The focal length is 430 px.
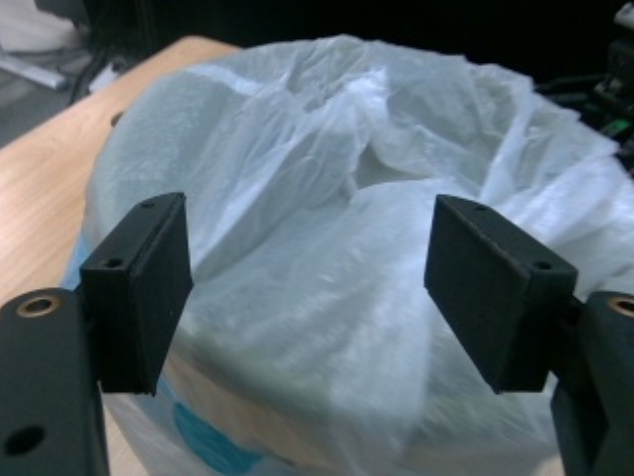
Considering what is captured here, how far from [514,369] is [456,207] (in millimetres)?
36

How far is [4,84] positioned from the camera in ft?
5.29

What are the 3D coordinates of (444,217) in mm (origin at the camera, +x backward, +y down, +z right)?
(-103, -5, 30)

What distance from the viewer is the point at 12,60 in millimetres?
1680

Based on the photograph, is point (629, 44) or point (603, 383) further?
point (629, 44)

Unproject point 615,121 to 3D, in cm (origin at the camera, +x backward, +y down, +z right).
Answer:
(-33.4, -8.6, 22.0)

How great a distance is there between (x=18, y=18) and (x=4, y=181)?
2.19 m

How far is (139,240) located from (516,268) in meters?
0.07

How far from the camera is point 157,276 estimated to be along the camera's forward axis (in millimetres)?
85

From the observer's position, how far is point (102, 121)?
501 millimetres

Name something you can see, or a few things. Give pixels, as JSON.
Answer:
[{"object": "crumpled bag", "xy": [341, 199]}]

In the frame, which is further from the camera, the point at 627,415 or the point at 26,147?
the point at 26,147

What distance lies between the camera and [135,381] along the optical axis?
0.257 ft

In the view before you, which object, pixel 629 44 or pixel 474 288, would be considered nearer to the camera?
pixel 474 288

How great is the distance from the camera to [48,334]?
0.06 metres

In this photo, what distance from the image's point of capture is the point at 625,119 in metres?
0.33

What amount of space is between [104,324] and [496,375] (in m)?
0.07

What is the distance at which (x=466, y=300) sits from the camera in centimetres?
9.3
